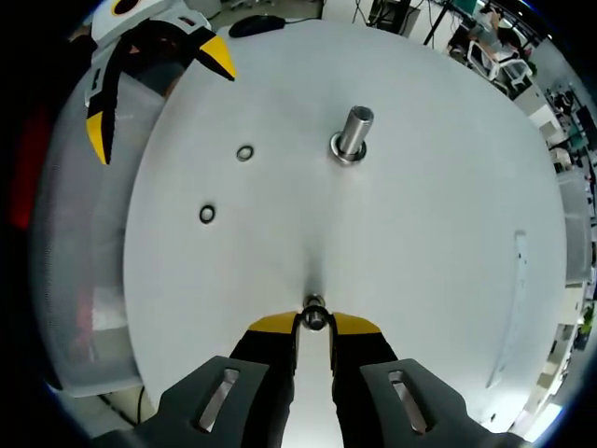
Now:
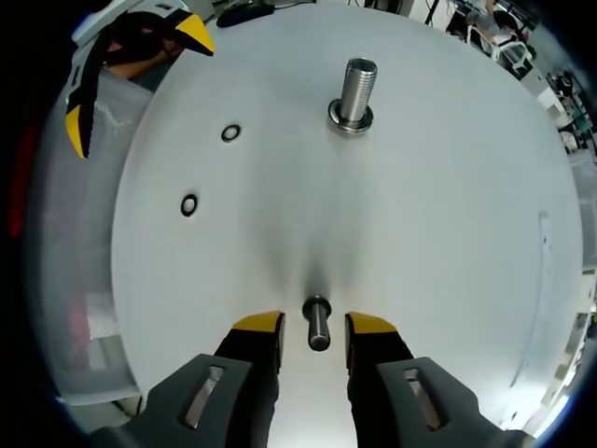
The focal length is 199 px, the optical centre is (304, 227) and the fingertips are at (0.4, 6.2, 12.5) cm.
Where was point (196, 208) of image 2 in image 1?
[213, 218]
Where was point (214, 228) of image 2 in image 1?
[229, 236]
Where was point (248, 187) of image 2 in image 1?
[260, 204]
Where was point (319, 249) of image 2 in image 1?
[318, 261]
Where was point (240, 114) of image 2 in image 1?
[253, 136]
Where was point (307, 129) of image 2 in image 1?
[310, 157]
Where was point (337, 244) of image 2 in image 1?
[332, 257]
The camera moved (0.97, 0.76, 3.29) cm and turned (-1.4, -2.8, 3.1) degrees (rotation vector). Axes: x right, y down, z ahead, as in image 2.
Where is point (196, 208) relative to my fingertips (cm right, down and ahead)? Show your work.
Same point in image 1: (213, 218)
Lens distortion: too large to triangulate
Depth by eye: about 14.6 cm
Right of the camera: about -9.0 cm
Down from the camera: about -1.5 cm
Offset = (right, down, depth) - fingertips = (-9.0, -1.5, 14.6) - (0.4, 6.2, 12.5) = (-9.4, -7.7, 2.1) cm
Would closing now pinch that exact spot? no
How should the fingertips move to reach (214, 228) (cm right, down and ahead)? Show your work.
Same point in image 1: (229, 236)
Lens distortion: too large to triangulate
Depth by eye: about 14.3 cm
Right of the camera: about -7.0 cm
Down from the camera: about 0.1 cm
Offset = (right, down, depth) - fingertips = (-7.0, 0.1, 14.3) - (0.4, 6.2, 12.5) = (-7.4, -6.1, 1.8) cm
Would closing now pinch that exact spot? no
